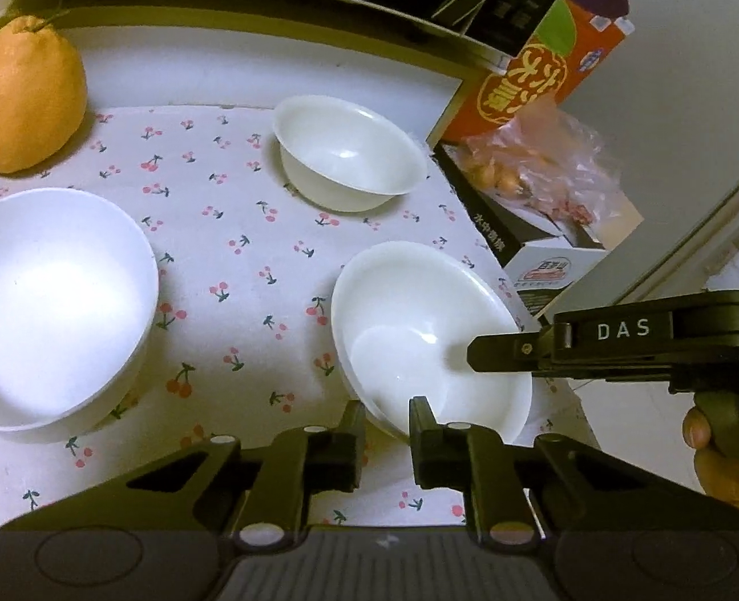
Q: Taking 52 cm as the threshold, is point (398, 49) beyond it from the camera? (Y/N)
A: N
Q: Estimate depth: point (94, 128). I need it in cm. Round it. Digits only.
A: 24
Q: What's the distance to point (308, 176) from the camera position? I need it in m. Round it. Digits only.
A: 0.25
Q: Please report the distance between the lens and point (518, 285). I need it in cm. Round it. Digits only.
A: 63
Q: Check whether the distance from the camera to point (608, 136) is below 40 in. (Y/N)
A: Y
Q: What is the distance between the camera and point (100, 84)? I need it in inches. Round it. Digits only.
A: 10
